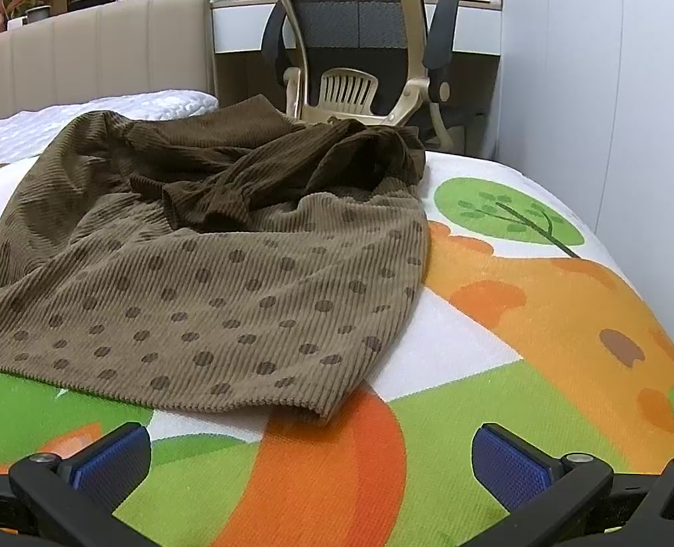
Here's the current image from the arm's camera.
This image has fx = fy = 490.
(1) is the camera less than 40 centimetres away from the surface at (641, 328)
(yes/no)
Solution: yes
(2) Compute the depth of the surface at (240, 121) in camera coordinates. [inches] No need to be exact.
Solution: approx. 18 inches
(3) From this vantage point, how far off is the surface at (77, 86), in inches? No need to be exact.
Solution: approx. 56 inches
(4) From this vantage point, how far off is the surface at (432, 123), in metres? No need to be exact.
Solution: approx. 1.25 metres
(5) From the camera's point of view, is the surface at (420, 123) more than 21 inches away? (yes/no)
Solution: yes
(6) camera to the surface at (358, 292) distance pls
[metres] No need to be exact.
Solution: approx. 0.28 metres
